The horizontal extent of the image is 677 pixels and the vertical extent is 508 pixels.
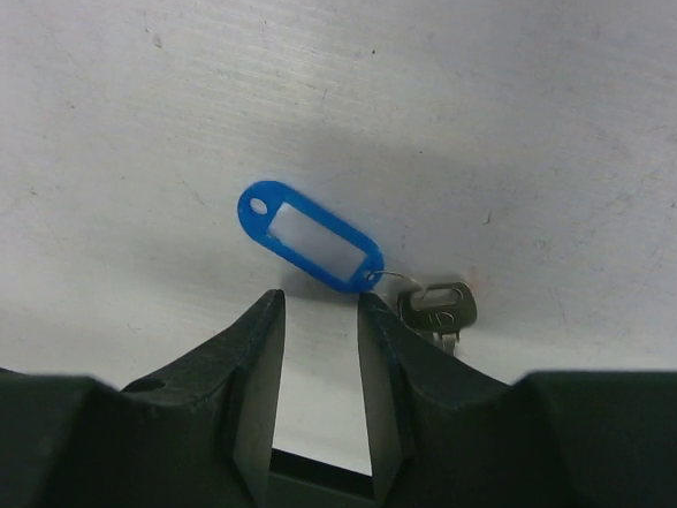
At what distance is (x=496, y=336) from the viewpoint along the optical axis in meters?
0.154

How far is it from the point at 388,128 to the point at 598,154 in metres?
0.053

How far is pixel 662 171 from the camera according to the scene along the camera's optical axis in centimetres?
11.3

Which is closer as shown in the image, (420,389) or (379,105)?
(420,389)

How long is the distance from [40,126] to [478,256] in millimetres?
141

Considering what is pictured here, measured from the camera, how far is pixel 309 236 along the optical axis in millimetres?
143

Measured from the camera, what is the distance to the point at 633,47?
0.098 m

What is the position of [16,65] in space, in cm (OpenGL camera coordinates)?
(-9.3, 5.5, -12.6)

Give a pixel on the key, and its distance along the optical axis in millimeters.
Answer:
[438, 310], 148 millimeters

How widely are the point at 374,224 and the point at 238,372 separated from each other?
7.0 cm

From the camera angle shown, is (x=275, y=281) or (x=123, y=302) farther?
(x=123, y=302)

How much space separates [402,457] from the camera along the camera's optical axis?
6.7 centimetres

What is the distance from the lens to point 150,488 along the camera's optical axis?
0.143ft

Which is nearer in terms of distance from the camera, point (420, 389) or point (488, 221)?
point (420, 389)

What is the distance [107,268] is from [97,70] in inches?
2.95

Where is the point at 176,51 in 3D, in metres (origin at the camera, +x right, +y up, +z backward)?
(-0.042, 0.053, -0.116)

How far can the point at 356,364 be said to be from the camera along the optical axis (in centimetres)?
17.4

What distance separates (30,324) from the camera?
7.78 inches
